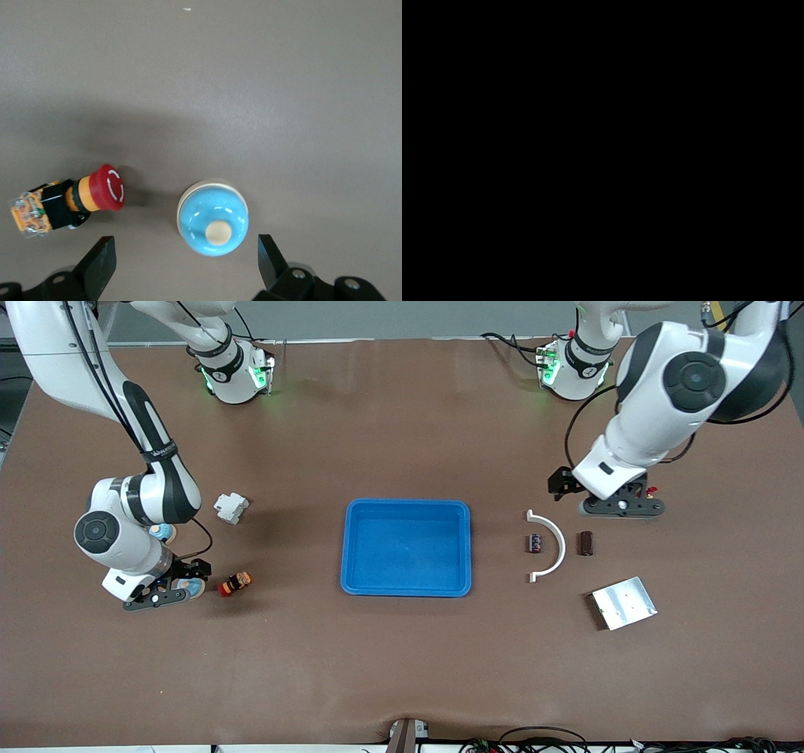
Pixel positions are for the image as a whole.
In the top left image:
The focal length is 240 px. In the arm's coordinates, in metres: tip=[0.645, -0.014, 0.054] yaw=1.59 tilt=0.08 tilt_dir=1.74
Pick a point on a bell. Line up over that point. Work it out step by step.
Bell: pixel (212, 217)
Where the gripper would land: (185, 222)
Gap right in the picture ≈ 0.021 m
Gap up in the picture ≈ 0.006 m
Picture right, in the arm's axes = (cos(yaw), sin(yaw)) = (cos(1.59), sin(1.59)) = (-0.019, 1.000)
Picture up, in the arm's axes = (-sin(yaw), cos(yaw)) = (-1.000, -0.019)
Move = gap right * picture right + gap up * picture up = 0.021 * (-0.019, 1.000) + 0.006 * (-1.000, -0.019) = (-0.006, 0.021) m
Goal = tip + move = (0.645, -0.014) + (-0.006, 0.021) = (0.639, 0.007) m
Distance to move = sqrt((-0.006)^2 + 0.021^2) = 0.022 m
Lined up before the move (within 0.02 m)? 0.022 >= 0.02, so no
